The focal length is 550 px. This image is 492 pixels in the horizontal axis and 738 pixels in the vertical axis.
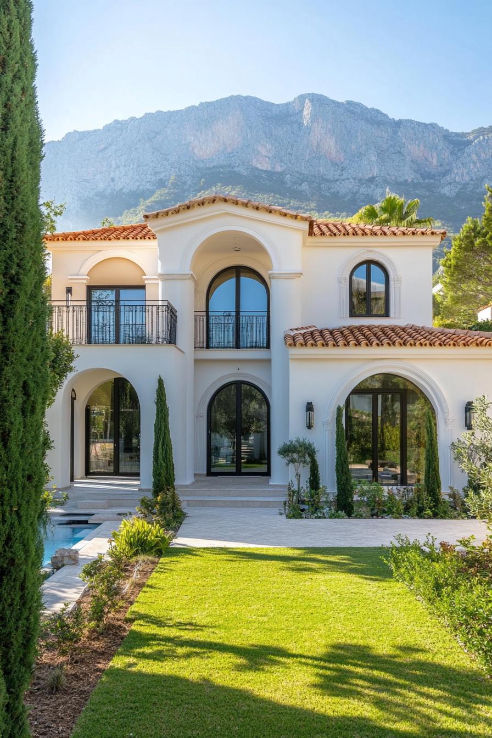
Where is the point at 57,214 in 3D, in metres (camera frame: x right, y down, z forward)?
(-9.62, -7.88, 28.14)

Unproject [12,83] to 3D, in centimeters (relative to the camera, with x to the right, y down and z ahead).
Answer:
(-178, -218, 420)

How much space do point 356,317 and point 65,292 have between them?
10.2 meters

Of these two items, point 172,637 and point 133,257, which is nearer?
point 172,637

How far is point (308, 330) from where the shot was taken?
17.2 metres

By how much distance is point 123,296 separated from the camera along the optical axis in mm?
19547

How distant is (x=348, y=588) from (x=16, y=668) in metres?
5.32

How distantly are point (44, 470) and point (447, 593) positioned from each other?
4892mm

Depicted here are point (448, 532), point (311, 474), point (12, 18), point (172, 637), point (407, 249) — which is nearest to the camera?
point (12, 18)

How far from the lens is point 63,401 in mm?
16547

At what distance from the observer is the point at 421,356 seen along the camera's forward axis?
15844 millimetres

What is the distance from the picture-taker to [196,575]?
28.9 feet

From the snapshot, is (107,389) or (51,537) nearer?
(51,537)

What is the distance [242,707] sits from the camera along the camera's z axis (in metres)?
4.89

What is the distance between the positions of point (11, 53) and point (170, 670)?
574cm

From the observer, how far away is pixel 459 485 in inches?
605

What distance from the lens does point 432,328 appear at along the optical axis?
17.8 metres

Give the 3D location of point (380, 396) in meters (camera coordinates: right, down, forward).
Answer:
(4.01, 0.81, 16.38)

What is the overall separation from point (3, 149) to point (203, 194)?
2638 inches

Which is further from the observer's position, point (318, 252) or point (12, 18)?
point (318, 252)

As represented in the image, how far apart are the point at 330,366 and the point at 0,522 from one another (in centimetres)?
1273

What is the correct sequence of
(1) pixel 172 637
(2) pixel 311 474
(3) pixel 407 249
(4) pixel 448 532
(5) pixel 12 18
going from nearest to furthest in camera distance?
(5) pixel 12 18, (1) pixel 172 637, (4) pixel 448 532, (2) pixel 311 474, (3) pixel 407 249

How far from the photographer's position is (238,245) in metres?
19.0
